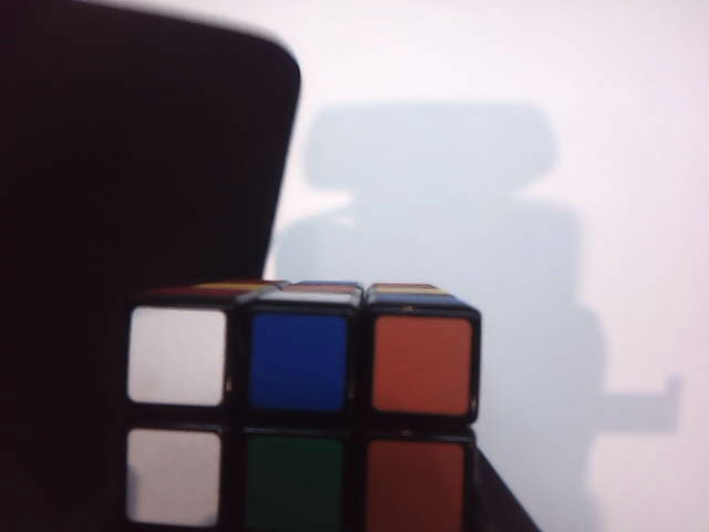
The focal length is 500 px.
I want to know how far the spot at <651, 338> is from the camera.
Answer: 17.4 cm
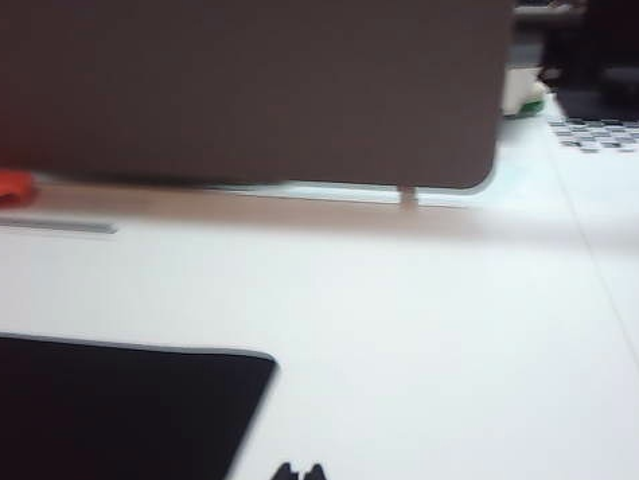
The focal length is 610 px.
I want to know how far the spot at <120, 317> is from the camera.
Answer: 53.2 cm
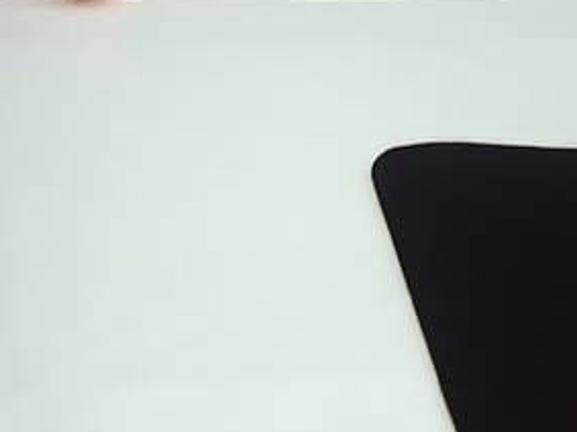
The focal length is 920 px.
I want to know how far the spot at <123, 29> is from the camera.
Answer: 52.6 cm
